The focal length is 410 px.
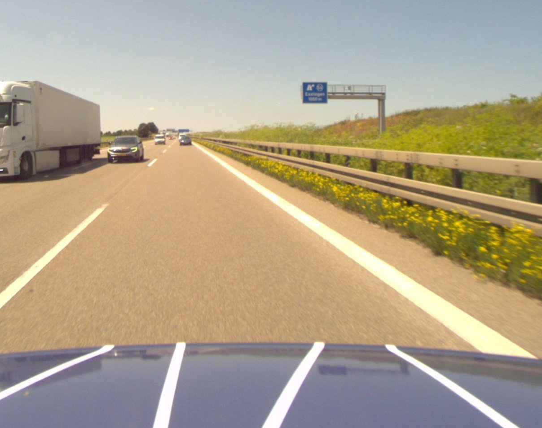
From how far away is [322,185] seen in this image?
1063 cm

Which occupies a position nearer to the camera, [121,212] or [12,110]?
[121,212]

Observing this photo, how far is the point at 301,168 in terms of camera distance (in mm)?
12559

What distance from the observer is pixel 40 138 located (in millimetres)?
15400

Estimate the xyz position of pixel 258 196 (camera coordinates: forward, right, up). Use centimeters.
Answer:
(1090, -41, 47)

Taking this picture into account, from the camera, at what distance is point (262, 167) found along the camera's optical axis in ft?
51.4

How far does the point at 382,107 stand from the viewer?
5754cm

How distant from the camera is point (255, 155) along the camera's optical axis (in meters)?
19.8

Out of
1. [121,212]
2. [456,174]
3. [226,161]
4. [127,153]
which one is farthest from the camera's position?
[226,161]

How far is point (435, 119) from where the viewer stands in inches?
2238

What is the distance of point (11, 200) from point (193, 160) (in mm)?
15473

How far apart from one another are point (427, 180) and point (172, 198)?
19.4ft

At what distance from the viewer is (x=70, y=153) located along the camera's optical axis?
20.0 meters

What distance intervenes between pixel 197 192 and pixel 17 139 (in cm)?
753

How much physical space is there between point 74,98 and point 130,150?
4320mm

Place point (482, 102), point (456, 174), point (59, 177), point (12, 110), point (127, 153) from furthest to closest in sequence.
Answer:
point (482, 102) → point (127, 153) → point (59, 177) → point (12, 110) → point (456, 174)

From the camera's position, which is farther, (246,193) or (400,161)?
(246,193)

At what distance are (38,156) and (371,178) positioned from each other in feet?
46.4

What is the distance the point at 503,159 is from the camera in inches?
267

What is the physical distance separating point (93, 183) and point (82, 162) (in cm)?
1074

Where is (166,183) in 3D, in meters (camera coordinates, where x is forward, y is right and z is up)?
(13.69, -3.63, 1.01)

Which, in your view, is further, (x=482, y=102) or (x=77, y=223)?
(x=482, y=102)

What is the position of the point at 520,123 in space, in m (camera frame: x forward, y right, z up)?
(41.68, 21.67, 8.56)
